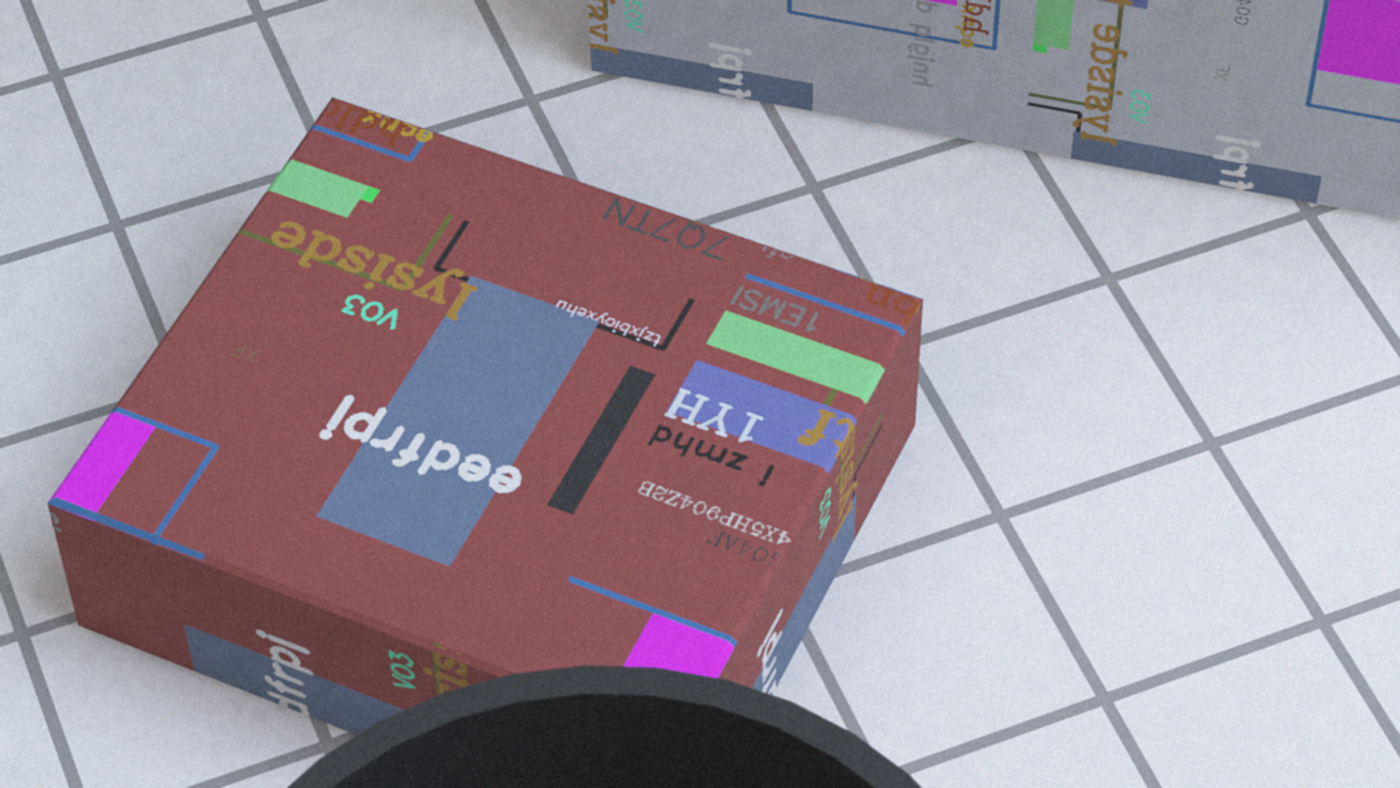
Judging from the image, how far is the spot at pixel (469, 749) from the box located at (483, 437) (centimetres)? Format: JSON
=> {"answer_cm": 12.1}
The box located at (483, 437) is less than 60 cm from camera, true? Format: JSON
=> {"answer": true}
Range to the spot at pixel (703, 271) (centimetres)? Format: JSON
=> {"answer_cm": 45.8}
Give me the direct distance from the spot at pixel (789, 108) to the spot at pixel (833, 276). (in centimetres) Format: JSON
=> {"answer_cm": 6.1}
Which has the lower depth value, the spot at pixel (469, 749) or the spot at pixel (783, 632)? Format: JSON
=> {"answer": "spot at pixel (469, 749)"}
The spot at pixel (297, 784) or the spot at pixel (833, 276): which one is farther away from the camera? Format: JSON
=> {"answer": "spot at pixel (833, 276)"}
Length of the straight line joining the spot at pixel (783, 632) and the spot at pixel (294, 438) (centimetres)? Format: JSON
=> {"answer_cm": 6.4}
